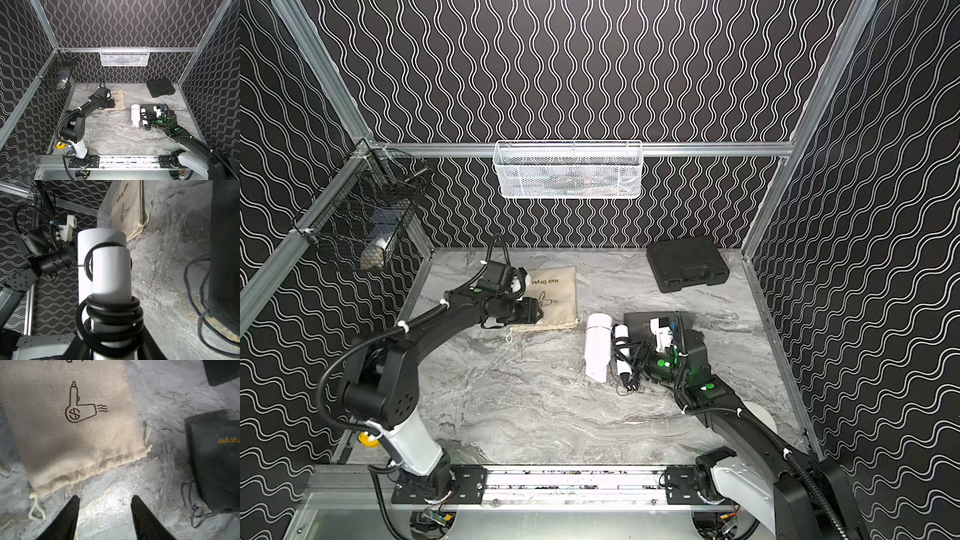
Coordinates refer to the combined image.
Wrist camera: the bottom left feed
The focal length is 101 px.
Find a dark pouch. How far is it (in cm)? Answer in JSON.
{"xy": [220, 461], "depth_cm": 23.7}
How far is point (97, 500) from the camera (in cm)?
18.1
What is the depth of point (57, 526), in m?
0.06
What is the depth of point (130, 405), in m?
0.20
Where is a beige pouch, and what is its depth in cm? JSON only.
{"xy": [66, 430], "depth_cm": 16.3}
